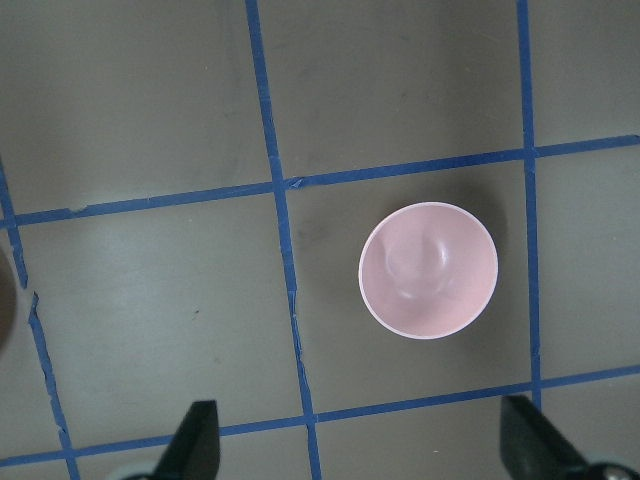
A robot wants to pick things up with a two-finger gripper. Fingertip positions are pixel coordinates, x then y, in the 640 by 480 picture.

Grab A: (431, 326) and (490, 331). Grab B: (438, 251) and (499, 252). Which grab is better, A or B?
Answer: B

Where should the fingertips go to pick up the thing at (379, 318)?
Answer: [[368, 321], [403, 282]]

